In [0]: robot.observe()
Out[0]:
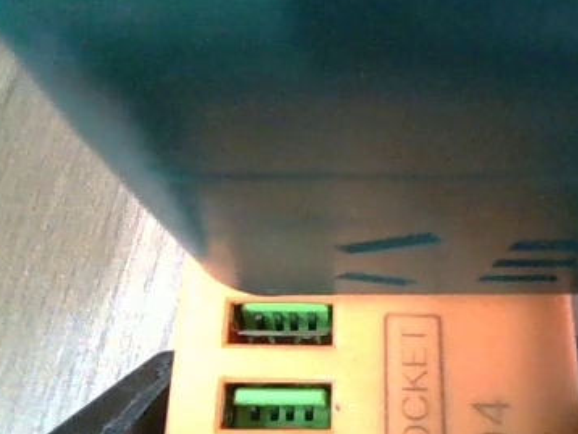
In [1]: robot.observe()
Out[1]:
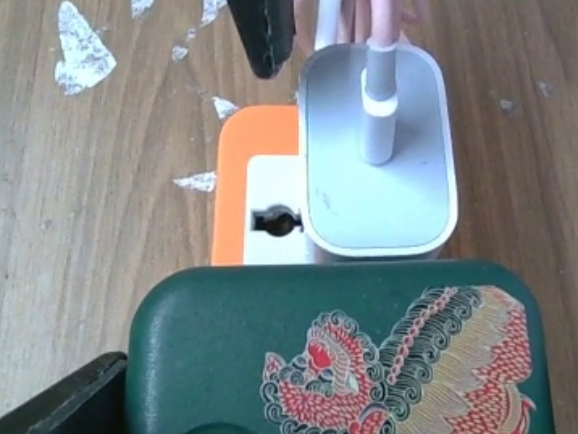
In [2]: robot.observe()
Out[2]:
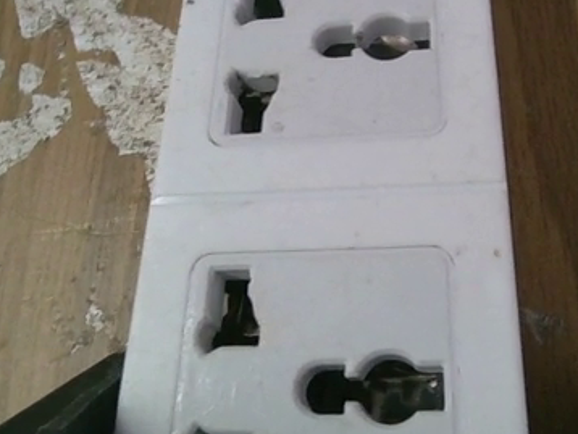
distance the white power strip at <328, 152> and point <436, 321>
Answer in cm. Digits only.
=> 2.7
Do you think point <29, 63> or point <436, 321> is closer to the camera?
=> point <436, 321>
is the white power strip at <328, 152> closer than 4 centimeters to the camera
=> no
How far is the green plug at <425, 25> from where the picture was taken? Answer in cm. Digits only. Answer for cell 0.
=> 3.6
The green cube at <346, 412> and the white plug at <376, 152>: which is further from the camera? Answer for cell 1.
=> white plug
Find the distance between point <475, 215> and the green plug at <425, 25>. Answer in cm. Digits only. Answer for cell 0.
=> 2.7
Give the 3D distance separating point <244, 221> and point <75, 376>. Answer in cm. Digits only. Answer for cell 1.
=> 7.2
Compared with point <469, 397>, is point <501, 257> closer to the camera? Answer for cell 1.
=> no
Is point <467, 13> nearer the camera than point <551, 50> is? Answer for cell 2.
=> yes
